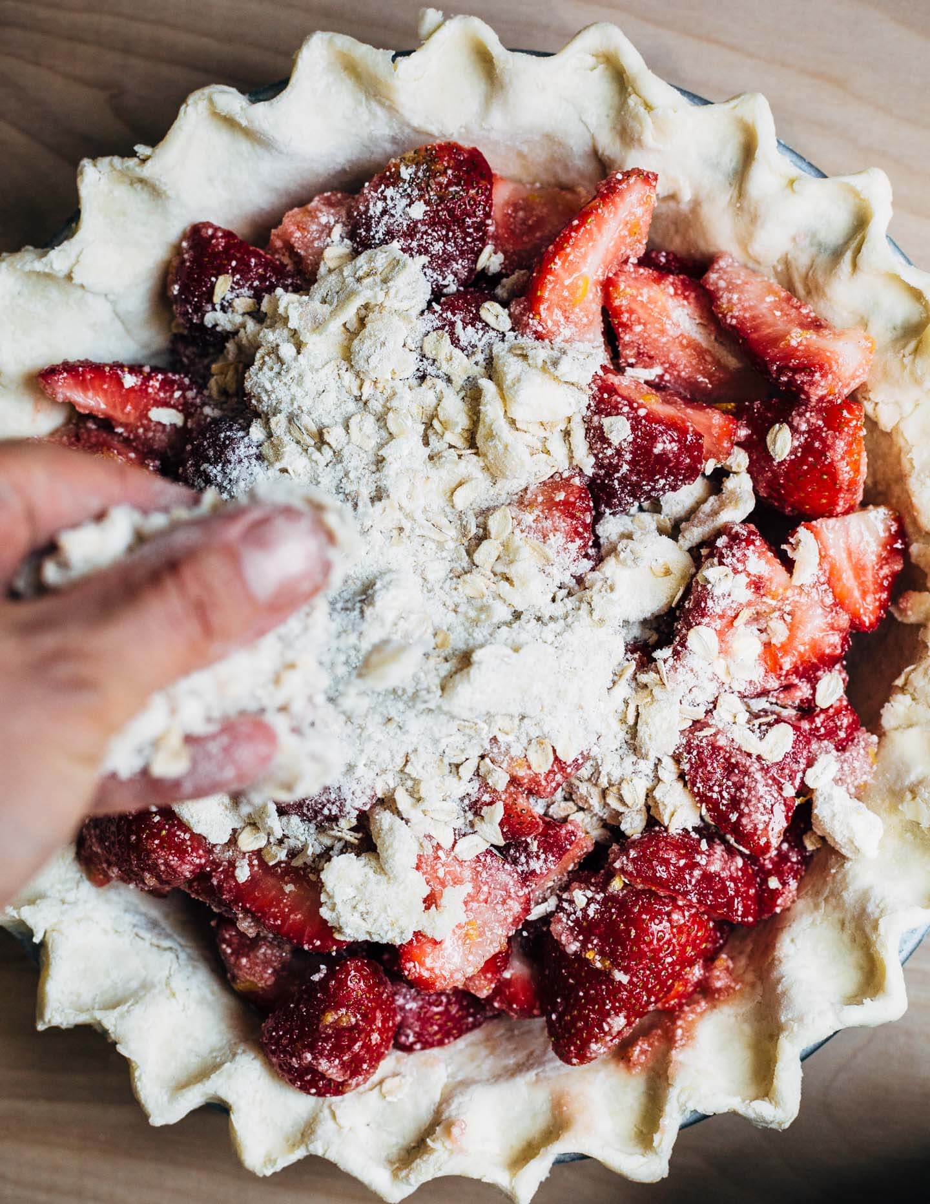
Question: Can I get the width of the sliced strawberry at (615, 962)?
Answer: roughly 3.0 cm

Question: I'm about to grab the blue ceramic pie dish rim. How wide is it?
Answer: The blue ceramic pie dish rim: about 24.6 cm.

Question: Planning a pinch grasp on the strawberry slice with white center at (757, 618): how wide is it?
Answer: 3.6 cm

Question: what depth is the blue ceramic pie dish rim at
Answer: The depth is 36.4 cm.

